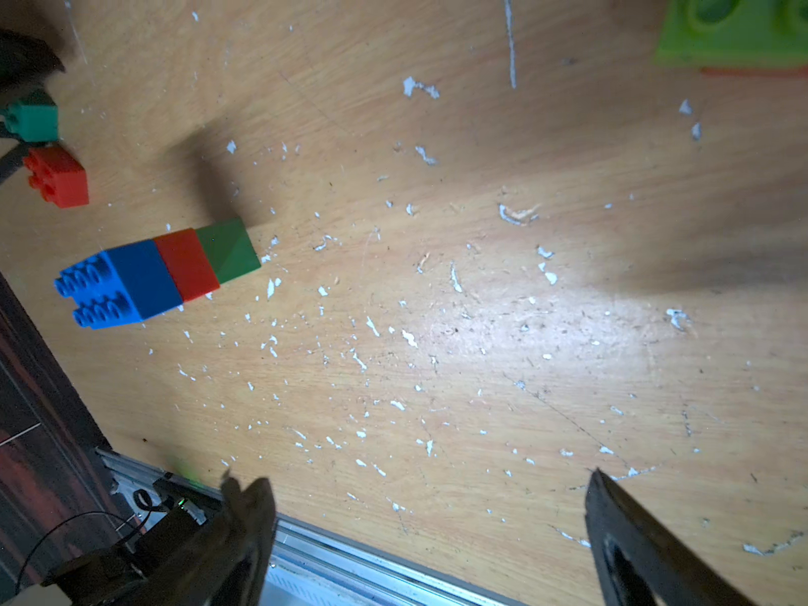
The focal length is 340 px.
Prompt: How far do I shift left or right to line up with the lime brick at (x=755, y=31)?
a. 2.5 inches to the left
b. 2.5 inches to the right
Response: b.

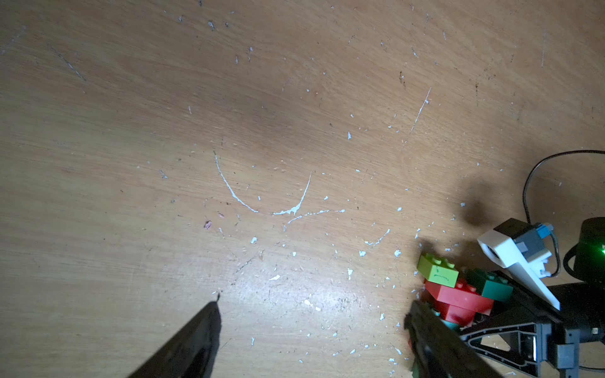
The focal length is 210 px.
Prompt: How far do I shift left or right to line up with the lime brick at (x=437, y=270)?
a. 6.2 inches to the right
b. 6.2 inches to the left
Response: a.

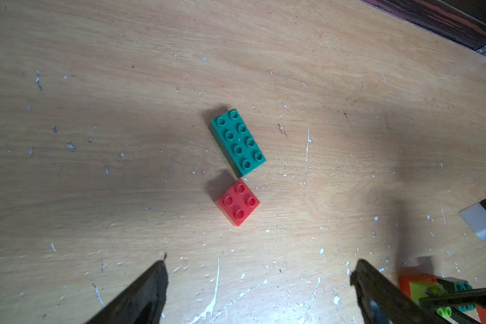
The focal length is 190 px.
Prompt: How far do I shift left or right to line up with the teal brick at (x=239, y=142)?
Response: 0.7 inches to the left.

